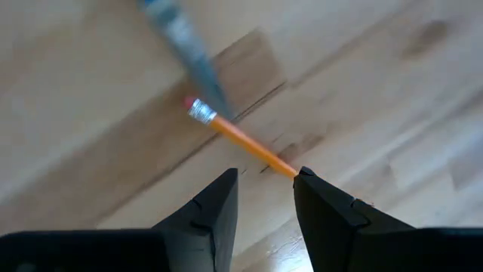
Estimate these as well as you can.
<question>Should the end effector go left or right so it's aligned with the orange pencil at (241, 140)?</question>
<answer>left</answer>
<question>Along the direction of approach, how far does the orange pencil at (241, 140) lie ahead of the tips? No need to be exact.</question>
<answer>5 centimetres</answer>
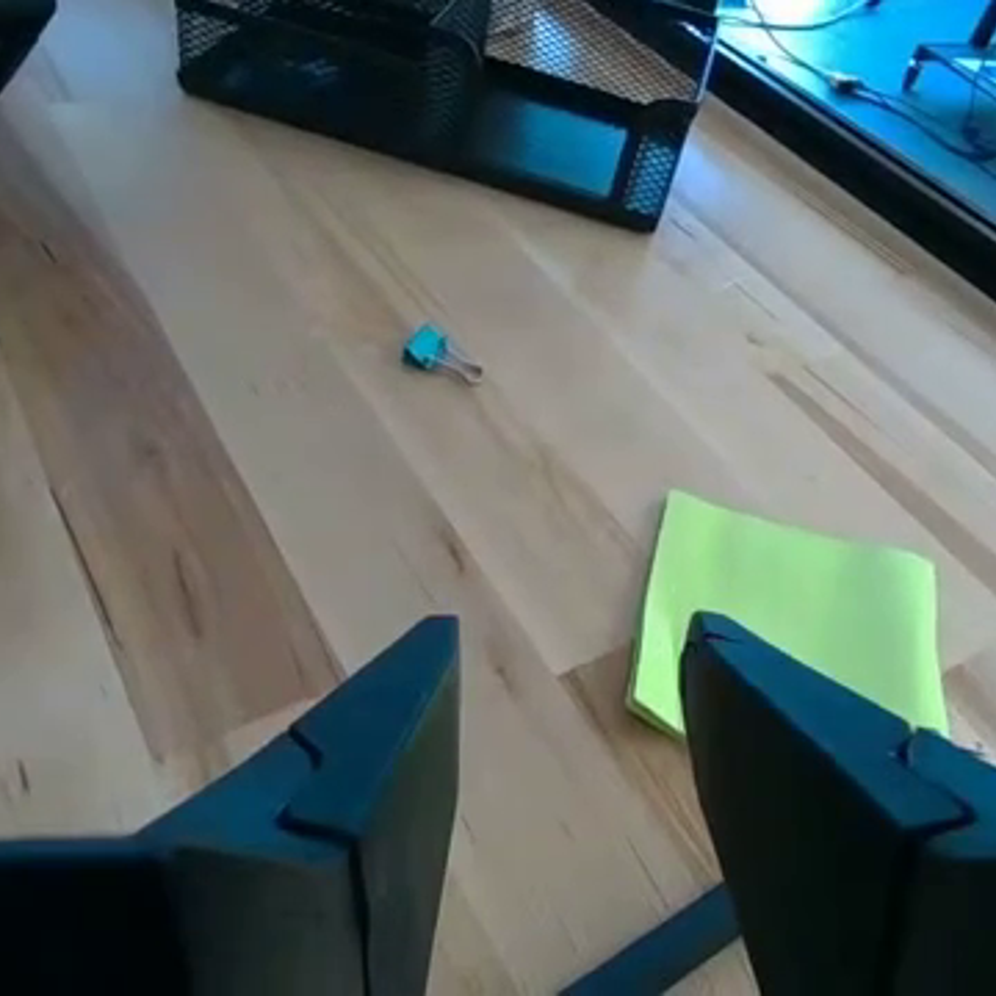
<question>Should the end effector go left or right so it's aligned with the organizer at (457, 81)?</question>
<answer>left</answer>
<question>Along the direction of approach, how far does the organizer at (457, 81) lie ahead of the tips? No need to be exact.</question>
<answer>28 centimetres</answer>
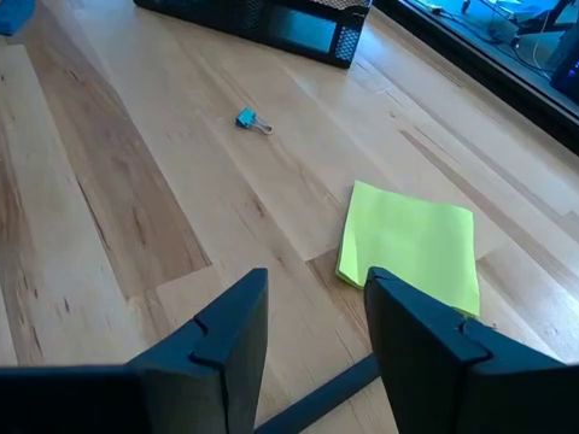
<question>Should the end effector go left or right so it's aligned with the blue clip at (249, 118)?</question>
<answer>left</answer>
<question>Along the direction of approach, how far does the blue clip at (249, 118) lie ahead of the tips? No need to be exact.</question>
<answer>18 centimetres</answer>
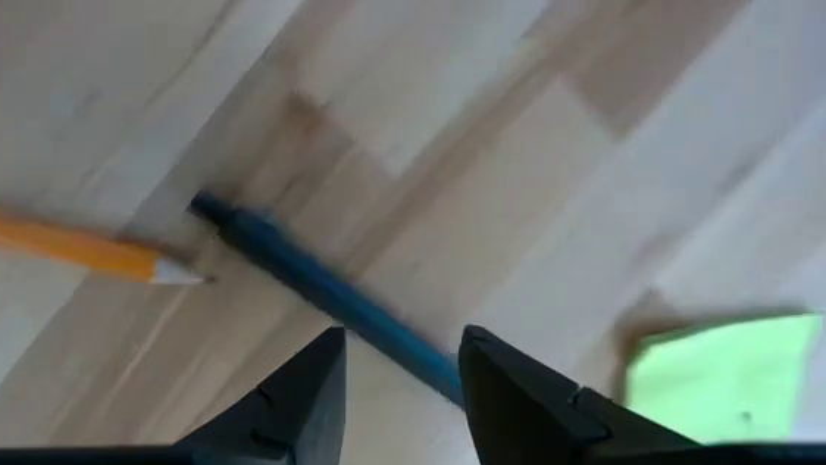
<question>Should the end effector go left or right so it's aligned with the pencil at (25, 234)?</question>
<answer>left</answer>
